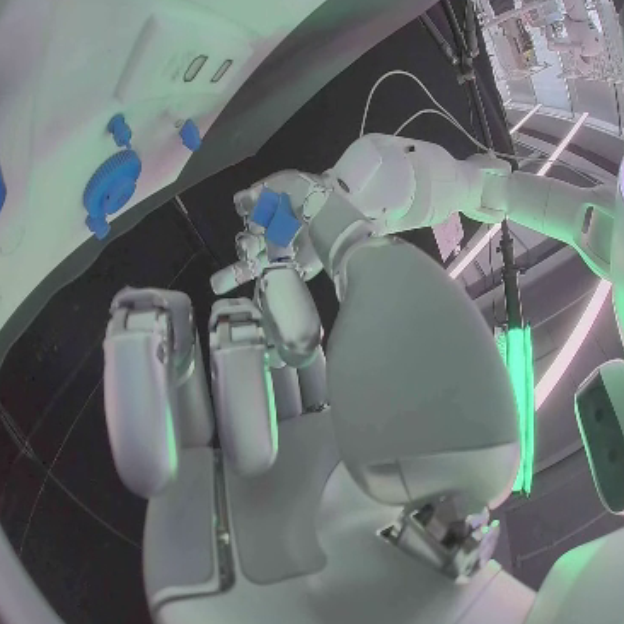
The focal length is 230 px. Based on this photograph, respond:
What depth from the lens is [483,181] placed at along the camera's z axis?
1.021 ft

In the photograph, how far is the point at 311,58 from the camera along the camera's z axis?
282 mm

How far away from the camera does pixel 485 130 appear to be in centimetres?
42.6

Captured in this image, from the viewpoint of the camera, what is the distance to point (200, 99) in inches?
7.10

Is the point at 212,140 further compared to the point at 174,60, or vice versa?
the point at 212,140

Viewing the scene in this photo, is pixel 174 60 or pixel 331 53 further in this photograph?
pixel 331 53

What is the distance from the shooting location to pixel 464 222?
1073 mm

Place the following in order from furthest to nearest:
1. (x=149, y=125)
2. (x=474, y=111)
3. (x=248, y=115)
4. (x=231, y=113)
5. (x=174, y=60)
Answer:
1. (x=474, y=111)
2. (x=248, y=115)
3. (x=231, y=113)
4. (x=149, y=125)
5. (x=174, y=60)

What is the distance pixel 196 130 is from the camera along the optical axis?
205 millimetres

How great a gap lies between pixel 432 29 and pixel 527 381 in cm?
82.4

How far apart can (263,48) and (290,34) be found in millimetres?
41

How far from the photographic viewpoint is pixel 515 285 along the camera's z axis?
49.1cm

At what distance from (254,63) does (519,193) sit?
453 mm

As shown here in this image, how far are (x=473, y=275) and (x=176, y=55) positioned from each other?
345.8 centimetres

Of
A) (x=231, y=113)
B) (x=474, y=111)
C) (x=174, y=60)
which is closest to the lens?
(x=174, y=60)

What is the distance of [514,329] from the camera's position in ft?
1.593

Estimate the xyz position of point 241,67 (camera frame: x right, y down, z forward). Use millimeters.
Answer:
(-77, -187, 167)

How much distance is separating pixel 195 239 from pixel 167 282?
0.200 metres

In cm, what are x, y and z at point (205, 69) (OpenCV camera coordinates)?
(-9.3, -15.2, 13.3)

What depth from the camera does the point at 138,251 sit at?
679 mm

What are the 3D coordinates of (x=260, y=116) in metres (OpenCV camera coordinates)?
(-0.113, -0.306, 0.384)

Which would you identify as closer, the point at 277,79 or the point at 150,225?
the point at 277,79

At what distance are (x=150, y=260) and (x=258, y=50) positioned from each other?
76.8 cm
